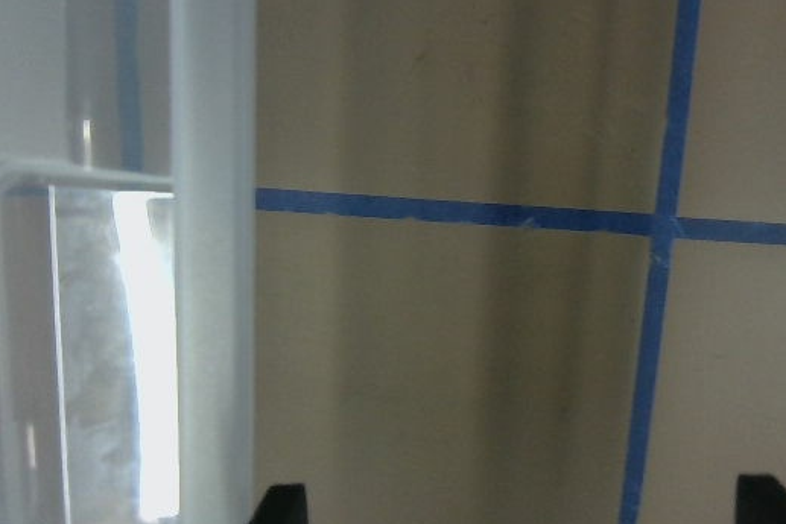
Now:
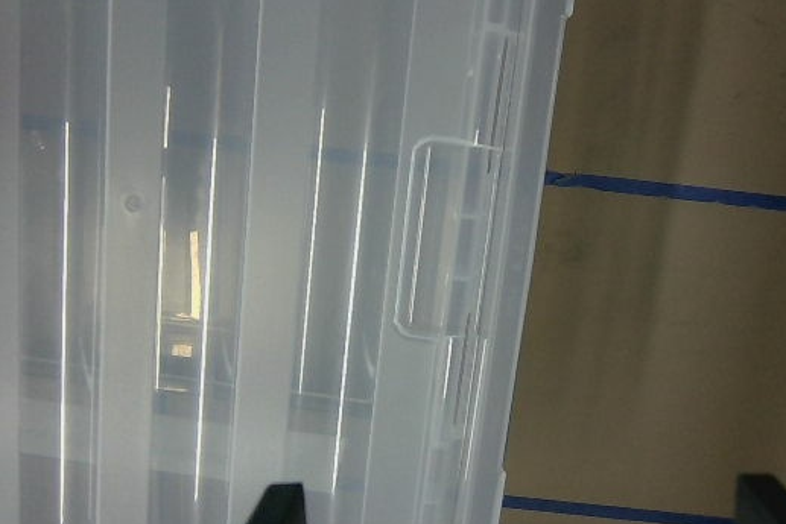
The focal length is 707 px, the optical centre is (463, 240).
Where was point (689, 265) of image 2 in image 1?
[381, 312]
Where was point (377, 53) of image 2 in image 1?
out of view
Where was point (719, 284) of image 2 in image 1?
[430, 339]
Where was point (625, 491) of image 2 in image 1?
out of view
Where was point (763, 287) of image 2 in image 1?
[495, 340]
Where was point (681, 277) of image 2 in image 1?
[372, 330]
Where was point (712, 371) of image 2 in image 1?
[435, 463]
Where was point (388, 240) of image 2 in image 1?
out of view
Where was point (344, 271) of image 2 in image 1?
out of view
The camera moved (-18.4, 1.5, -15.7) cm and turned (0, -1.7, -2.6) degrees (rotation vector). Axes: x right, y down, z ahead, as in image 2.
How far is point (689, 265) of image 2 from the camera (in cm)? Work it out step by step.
Match in image 1: (381, 312)
Lens distortion: small
Without the rotation = (381, 312) rotated by (0, 1.7, 2.6) degrees = (399, 308)
Parallax in x = 399 - 689 = -290 px
Pixels from centre = 399 - 463 = -64 px
Depth = (focal length · move right - pixels from centre · move ahead) / parallax = (707 · (-18.4) - (-64) · (-15.7)) / (-290) = (-13008.8 - 1004.8) / (-290) = -14013.6 / (-290) = 48.3 cm
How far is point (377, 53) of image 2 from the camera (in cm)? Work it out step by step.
Match in image 1: out of view, so can't triangulate
Estimated depth ≈ 40.2 cm
